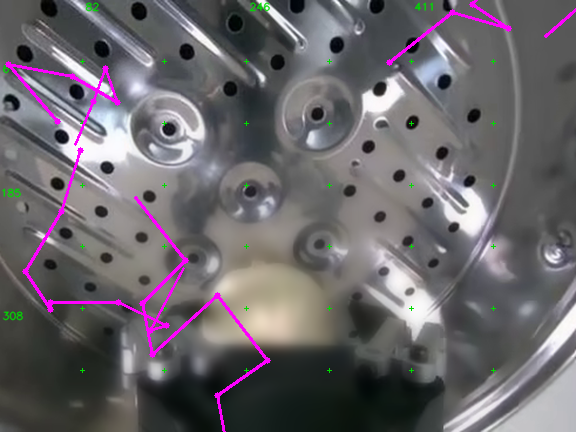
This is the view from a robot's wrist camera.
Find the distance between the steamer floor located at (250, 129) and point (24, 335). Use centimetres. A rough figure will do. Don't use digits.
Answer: sixteen centimetres
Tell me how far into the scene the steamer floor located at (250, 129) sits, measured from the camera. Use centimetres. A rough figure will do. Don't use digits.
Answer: nineteen centimetres
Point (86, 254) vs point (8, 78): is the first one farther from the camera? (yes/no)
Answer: yes
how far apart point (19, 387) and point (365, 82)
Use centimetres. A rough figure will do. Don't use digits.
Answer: twenty-two centimetres
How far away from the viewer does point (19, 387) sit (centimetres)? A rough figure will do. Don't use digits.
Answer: eighteen centimetres
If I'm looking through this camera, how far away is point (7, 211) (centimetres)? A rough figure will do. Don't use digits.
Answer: nineteen centimetres
